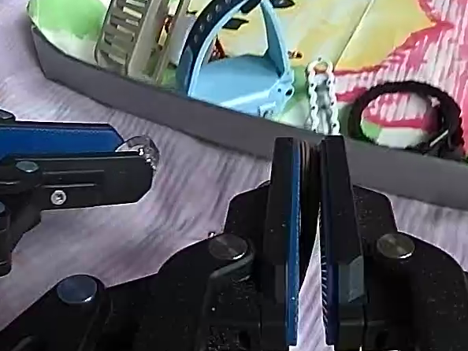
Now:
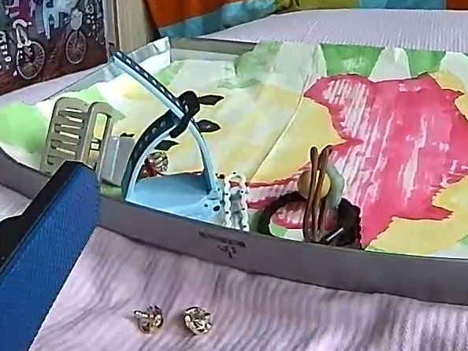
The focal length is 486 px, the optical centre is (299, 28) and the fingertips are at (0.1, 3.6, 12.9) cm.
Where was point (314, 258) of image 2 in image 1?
[418, 172]
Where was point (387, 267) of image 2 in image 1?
out of view
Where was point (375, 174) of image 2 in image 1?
out of view
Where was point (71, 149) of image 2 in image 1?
[133, 29]
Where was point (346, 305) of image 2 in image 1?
[453, 228]
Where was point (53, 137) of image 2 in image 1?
[116, 13]
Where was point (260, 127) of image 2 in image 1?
[339, 3]
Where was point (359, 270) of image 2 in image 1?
out of view
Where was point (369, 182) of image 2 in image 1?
[466, 75]
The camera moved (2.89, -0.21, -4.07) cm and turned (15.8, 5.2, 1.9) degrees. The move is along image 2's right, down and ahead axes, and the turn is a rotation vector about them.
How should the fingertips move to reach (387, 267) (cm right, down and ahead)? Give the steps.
Same point in image 1: out of view, so can't triangulate
Depth by eye ~ 19.0 cm
Right of the camera ~ 3.8 cm
Down from the camera ~ 10.4 cm
Offset = (right, down, depth) - fingertips = (3.8, 10.4, 19.0) - (0.1, 3.6, 12.9) = (3.7, 6.8, 6.1) cm
Is that point where the fingertips would close? no
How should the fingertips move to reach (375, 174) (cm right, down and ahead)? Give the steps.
Same point in image 1: out of view, so can't triangulate
Depth by eye ~ 30.4 cm
Right of the camera ~ 4.9 cm
Down from the camera ~ 9.5 cm
Offset = (right, down, depth) - fingertips = (4.9, 9.5, 30.4) - (0.1, 3.6, 12.9) = (4.8, 5.9, 17.5) cm
Is that point where the fingertips would close? no
